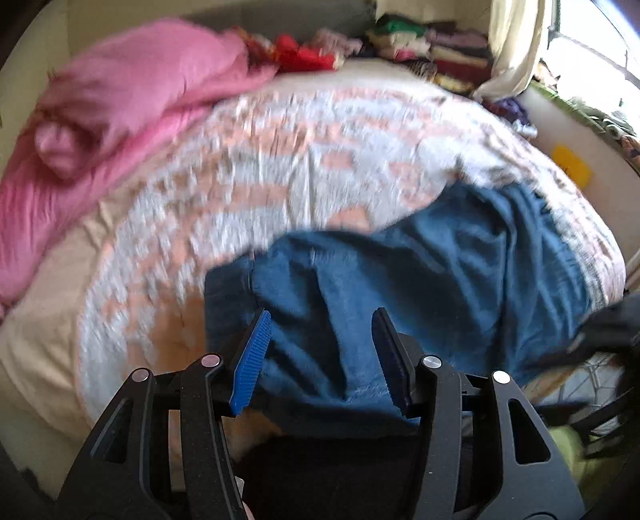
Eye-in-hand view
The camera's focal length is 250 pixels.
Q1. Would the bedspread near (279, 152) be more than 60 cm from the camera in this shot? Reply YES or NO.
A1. NO.

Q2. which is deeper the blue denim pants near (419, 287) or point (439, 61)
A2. point (439, 61)

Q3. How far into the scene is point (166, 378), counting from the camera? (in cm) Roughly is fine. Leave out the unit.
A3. 7

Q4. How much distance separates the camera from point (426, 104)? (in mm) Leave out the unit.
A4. 553

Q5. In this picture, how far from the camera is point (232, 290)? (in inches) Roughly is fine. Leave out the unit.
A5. 6

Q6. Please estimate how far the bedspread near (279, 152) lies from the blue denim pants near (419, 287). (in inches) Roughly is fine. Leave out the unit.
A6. 11

